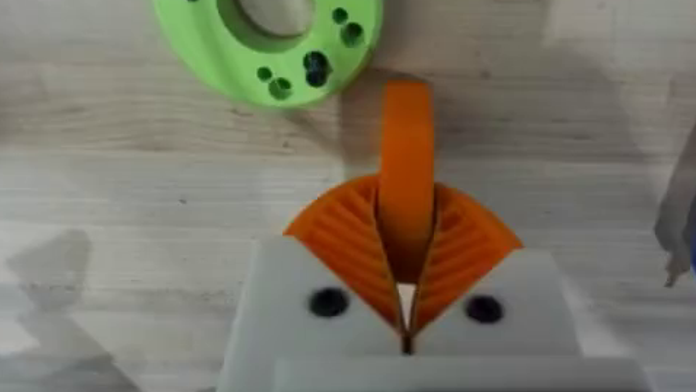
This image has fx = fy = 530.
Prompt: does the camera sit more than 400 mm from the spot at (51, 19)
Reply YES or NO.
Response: NO

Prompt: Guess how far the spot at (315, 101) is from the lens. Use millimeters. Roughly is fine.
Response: approx. 223 mm

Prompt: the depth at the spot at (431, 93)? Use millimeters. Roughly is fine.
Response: approx. 235 mm

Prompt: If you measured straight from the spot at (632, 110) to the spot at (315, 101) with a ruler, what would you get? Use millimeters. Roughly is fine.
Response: approx. 143 mm

